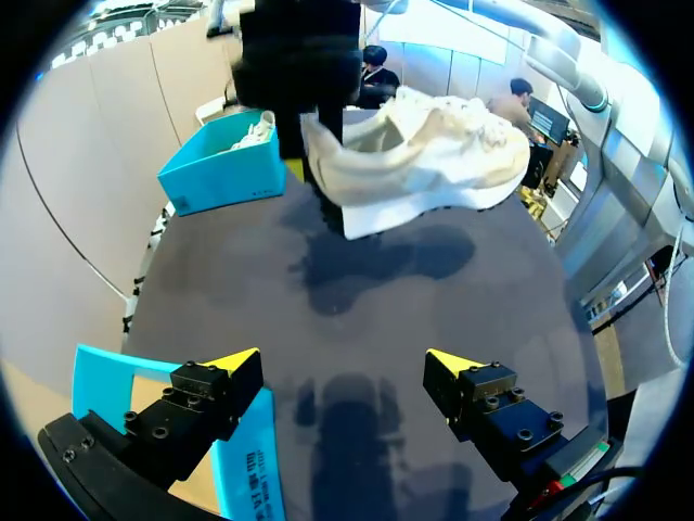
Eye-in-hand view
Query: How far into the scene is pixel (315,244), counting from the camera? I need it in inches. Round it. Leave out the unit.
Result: 16
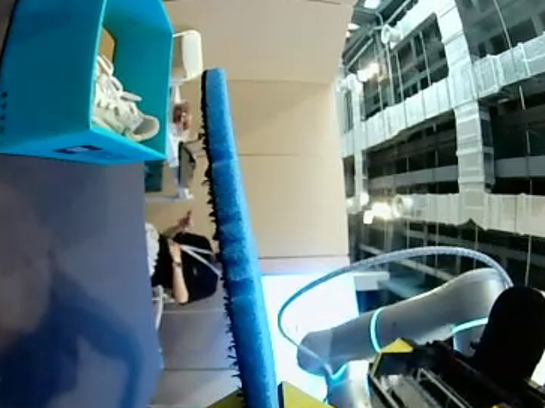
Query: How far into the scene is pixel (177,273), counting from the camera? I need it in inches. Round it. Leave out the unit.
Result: 67
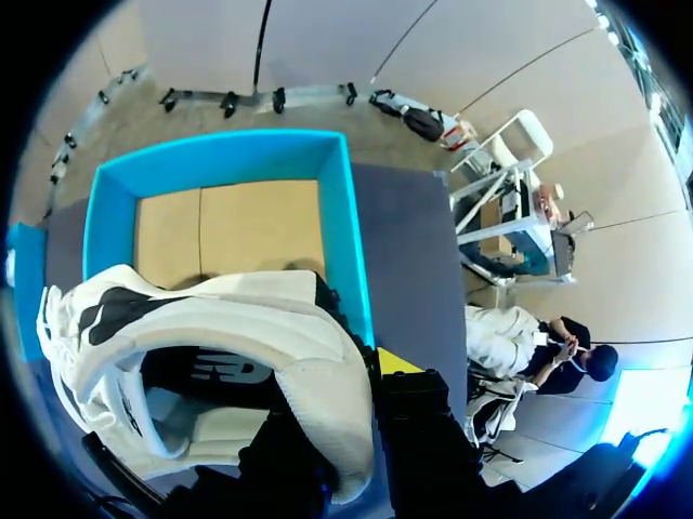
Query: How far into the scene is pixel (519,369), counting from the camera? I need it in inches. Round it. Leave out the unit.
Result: 37
